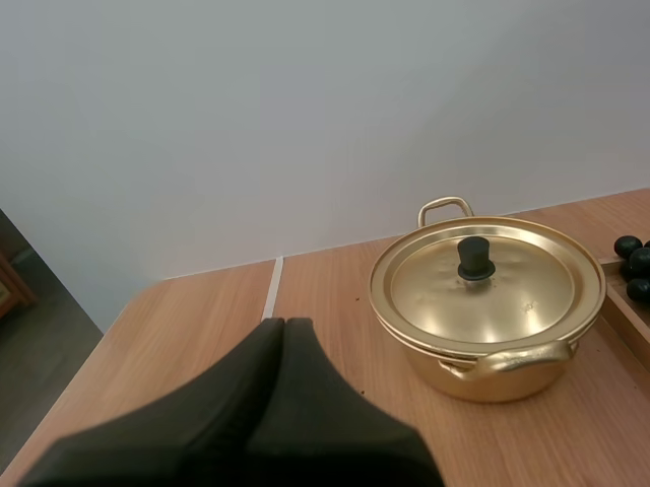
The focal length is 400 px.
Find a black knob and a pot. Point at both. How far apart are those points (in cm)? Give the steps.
Black knob: at (477, 268), depth ~ 29.6 cm
Pot: at (489, 299), depth ~ 27.8 cm
Gap in the image plane ~ 2.1 cm
Depth gap = 29.6 - 27.8 = 1.8 cm
Total distance = sqrt(gap in the image plane**2 + depth gap**2) = sqrt(2.1**2 + 1.8**2) = 2.8 cm
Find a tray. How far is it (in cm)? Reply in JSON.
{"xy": [628, 317], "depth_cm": 29.9}
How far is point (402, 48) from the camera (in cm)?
41.0
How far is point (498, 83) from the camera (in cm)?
42.6
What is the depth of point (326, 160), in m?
0.475
